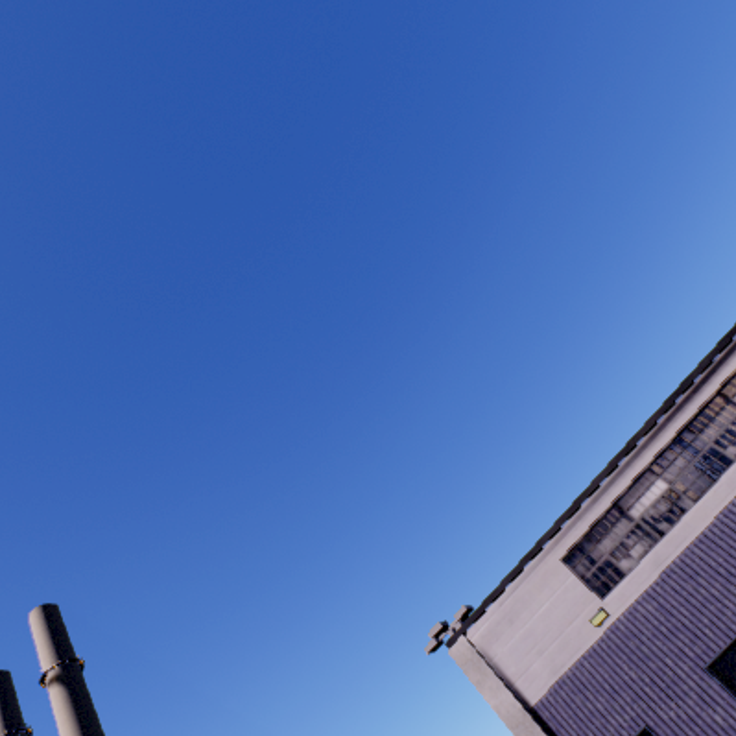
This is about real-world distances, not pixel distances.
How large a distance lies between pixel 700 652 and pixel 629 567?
2381mm

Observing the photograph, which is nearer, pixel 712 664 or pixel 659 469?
pixel 712 664

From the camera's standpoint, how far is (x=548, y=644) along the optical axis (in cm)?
1546

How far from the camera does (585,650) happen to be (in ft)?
49.0

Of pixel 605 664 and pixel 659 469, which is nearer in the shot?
pixel 605 664

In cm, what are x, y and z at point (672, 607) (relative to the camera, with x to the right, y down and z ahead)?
(749, 598, 1428)

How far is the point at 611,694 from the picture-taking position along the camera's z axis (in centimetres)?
1430

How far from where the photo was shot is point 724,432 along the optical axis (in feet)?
49.8

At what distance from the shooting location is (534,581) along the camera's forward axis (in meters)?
16.2

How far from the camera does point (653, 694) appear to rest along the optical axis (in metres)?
13.9

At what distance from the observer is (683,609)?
14.2m

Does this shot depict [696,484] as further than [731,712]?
Yes

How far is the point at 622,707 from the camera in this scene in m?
14.1

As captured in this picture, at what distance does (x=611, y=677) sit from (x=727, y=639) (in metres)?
2.85

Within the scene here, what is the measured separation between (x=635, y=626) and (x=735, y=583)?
250 cm

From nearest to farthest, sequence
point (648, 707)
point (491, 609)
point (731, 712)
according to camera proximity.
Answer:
point (731, 712)
point (648, 707)
point (491, 609)

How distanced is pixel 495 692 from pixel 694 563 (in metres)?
6.20

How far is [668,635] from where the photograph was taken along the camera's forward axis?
14.1 m

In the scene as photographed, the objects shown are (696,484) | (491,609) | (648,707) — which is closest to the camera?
(648,707)

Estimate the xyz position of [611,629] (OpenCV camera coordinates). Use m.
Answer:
(6.25, 6.79, 14.81)

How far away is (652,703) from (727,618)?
8.91 feet

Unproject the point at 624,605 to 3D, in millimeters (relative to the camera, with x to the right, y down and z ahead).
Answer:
(6569, 6175, 14849)

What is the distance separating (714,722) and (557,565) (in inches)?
187
